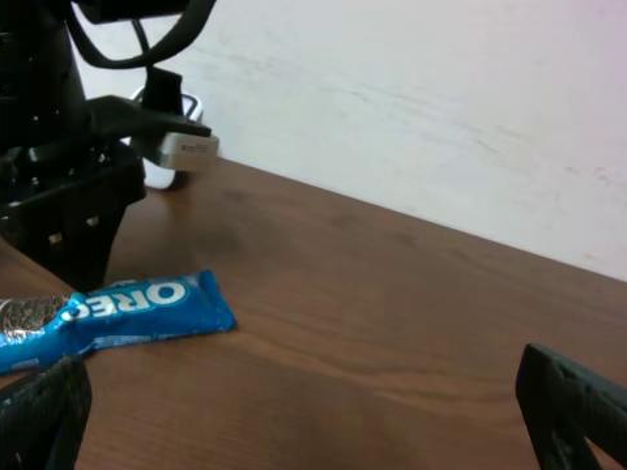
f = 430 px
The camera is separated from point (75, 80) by 19.2 centimeters.
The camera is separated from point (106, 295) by 28.9 centimeters.
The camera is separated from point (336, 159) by 59.9 centimeters.
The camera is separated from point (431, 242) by 56.9 centimeters.
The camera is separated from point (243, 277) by 39.6 centimeters.
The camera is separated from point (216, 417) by 26.8 centimeters.
